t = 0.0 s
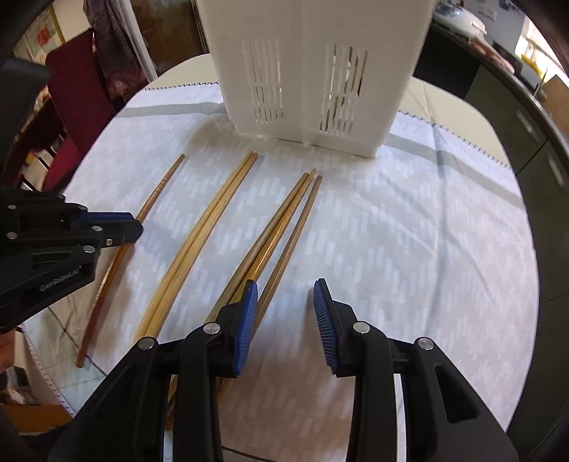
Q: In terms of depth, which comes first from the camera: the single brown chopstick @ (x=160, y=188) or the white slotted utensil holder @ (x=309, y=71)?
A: The white slotted utensil holder
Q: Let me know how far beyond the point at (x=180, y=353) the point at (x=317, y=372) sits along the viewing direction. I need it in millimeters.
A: 51 mm
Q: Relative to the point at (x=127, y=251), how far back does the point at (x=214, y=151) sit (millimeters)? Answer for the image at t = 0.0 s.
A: 33 mm
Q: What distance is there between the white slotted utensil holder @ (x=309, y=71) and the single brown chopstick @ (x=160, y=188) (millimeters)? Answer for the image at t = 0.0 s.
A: 150 mm
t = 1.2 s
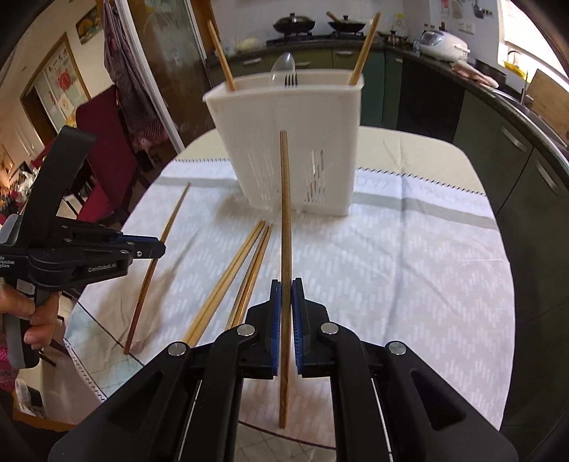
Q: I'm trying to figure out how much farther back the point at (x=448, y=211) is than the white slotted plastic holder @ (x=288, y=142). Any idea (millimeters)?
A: 46 mm
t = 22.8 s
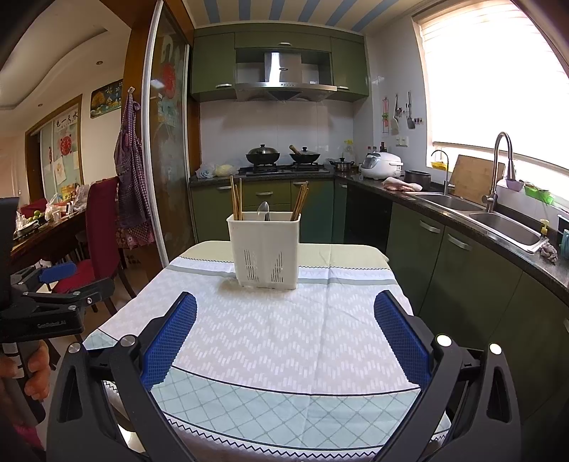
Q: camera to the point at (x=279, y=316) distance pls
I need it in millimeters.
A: 394 mm
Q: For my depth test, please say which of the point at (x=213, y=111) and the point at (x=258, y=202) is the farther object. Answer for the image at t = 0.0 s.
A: The point at (x=213, y=111)
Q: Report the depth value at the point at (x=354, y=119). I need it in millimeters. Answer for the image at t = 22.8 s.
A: 2216 mm
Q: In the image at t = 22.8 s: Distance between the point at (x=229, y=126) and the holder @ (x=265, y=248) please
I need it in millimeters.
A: 2127 mm
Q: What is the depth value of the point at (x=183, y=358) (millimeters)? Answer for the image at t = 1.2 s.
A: 63 mm
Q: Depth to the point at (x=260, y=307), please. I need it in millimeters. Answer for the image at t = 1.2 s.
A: 99 mm
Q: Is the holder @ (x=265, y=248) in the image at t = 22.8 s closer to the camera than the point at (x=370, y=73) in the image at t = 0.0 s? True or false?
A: False
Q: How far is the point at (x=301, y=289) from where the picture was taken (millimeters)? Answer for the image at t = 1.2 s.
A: 111 mm
